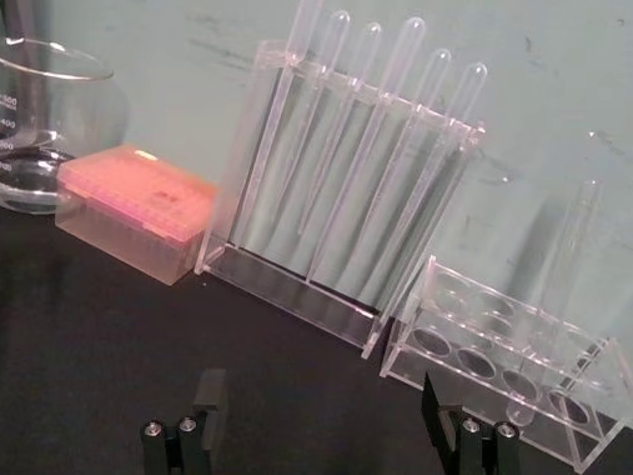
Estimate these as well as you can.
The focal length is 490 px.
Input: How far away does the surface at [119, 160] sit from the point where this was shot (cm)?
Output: 39.9cm.
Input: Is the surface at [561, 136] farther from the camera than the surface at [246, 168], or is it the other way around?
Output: The surface at [246, 168].
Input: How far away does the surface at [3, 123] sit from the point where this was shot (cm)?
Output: 34.5cm.
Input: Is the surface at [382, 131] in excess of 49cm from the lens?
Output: No.
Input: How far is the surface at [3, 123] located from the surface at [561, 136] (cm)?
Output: 39.9cm.
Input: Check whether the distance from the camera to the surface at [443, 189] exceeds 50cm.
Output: No.
